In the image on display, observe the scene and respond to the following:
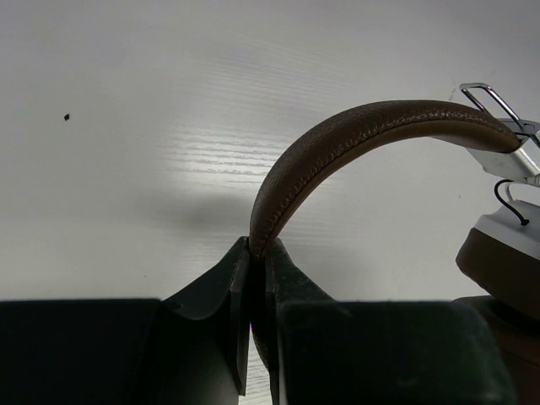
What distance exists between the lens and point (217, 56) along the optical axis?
266 mm

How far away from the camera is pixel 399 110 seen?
11.6 centimetres

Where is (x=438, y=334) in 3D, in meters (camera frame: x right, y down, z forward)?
(0.016, 0.012, 0.032)

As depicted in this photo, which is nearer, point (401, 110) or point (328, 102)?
point (401, 110)

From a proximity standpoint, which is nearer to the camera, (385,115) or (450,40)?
(385,115)

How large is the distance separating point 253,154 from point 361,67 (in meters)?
0.146

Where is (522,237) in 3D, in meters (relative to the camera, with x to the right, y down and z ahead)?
(0.117, 0.014, 0.153)

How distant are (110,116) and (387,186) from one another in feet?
0.823

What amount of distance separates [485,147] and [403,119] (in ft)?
0.137

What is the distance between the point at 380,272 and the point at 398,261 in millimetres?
25

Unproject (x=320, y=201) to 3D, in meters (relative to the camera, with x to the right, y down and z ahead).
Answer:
(0.043, -0.005, 0.296)

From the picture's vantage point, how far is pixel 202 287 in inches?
3.50

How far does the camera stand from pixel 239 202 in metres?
0.267

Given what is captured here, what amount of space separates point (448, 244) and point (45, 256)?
1.204ft

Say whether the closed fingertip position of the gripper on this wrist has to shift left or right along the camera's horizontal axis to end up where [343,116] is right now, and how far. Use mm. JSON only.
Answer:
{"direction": "right", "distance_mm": 33}

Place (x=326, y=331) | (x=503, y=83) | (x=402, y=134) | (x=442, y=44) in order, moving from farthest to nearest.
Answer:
(x=503, y=83)
(x=442, y=44)
(x=402, y=134)
(x=326, y=331)

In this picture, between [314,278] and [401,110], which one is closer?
[401,110]

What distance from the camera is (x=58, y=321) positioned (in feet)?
0.109

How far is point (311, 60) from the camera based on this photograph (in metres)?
0.300

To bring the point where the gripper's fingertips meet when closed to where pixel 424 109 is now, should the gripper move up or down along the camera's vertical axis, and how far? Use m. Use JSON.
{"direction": "up", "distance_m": 0.051}

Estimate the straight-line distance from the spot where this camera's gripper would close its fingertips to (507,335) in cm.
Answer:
12.4

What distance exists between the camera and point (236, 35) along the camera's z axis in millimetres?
273

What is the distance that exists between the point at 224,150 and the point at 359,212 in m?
0.139

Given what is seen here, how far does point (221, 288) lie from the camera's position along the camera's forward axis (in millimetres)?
88

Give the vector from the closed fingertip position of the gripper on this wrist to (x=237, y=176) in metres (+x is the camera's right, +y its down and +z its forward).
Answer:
(-0.022, -0.041, 0.118)

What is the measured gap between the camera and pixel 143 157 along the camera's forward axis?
0.241m

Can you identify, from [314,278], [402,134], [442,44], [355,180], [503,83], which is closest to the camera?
[402,134]
